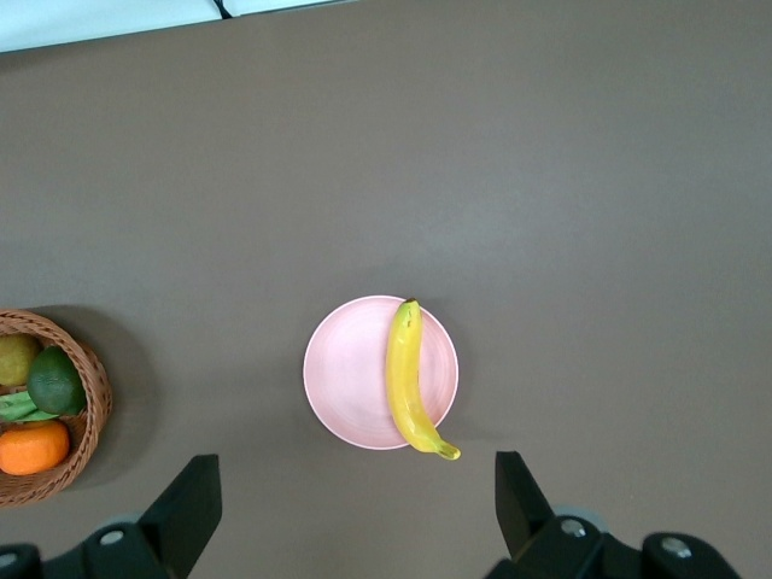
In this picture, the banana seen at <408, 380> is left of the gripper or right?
right
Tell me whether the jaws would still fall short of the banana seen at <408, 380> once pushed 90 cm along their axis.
No
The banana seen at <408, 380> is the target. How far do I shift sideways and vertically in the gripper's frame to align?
3.8 cm right and 9.7 cm down
